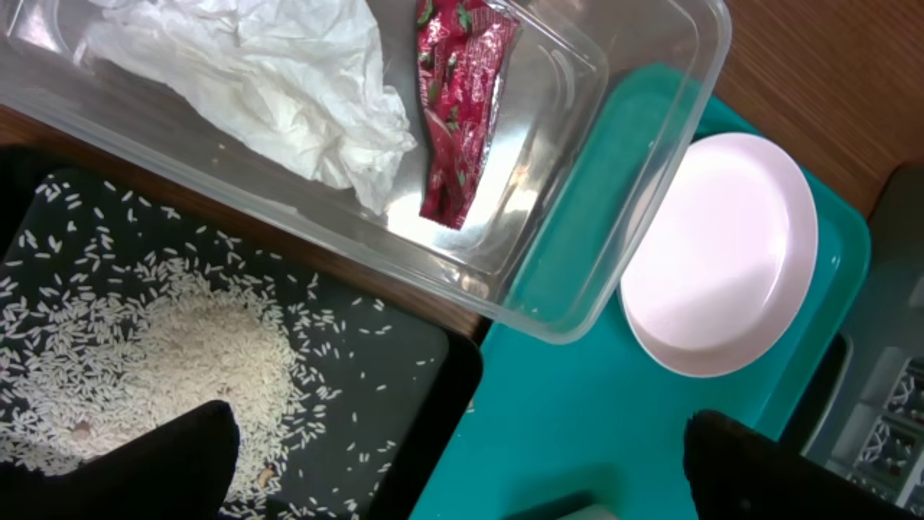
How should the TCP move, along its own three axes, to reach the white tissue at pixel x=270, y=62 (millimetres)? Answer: Move 97 millimetres left, 59 millimetres up and 182 millimetres forward.
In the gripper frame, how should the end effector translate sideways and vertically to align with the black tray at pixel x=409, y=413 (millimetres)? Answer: In the end effector's frame, pointing the fingers straight at the black tray at pixel x=409, y=413 calls for a shift of 38 millimetres left and 164 millimetres down.
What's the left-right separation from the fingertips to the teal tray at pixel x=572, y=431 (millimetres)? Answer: Roughly 84 millimetres right.
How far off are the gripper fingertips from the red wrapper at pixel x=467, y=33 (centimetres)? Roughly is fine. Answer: Close to 23 centimetres.
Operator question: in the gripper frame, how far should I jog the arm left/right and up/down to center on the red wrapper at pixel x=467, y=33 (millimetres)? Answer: The in-plane displacement from the gripper axis to the red wrapper at pixel x=467, y=33 amounts to 1 millimetre right and 71 millimetres up.
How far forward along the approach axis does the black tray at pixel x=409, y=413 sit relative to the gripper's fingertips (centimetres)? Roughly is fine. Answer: Approximately 17 centimetres.
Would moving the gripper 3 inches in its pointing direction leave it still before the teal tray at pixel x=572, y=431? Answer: Yes.
